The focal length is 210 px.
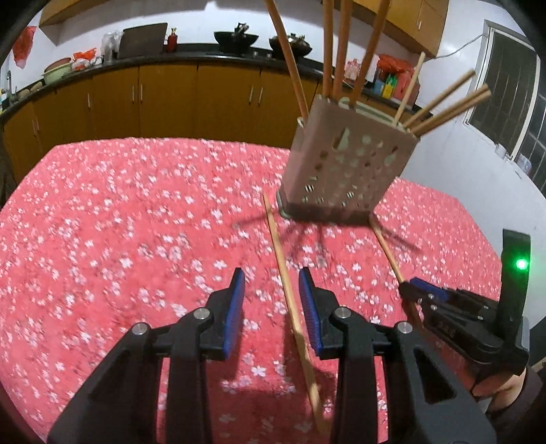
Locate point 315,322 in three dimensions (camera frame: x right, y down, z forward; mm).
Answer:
(18, 42, 79)

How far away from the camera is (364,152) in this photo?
0.191 m

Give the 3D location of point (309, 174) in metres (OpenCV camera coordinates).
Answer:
(0.037, -0.050, 0.208)

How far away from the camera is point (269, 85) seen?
1093mm

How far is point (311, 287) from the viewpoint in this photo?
10.3 cm

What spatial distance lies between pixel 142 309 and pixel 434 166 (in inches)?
81.73

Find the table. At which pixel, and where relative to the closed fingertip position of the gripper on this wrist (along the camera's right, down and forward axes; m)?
[102,212], offset (-0.200, -0.047, 0.056)

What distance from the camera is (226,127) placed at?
1255mm

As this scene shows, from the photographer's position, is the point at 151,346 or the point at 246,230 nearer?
the point at 151,346

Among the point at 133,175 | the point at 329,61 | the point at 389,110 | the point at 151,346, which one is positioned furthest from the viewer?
the point at 389,110

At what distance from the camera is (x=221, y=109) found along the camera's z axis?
1156 millimetres

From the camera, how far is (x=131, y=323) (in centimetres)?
12.4

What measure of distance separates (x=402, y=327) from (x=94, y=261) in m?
0.239

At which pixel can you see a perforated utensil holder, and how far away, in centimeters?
[345, 170], 20.8 centimeters

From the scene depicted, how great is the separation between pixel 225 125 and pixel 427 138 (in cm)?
175.8

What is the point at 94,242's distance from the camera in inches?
6.24

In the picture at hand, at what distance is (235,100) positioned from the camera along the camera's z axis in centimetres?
113.1

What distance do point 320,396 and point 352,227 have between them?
0.684 ft
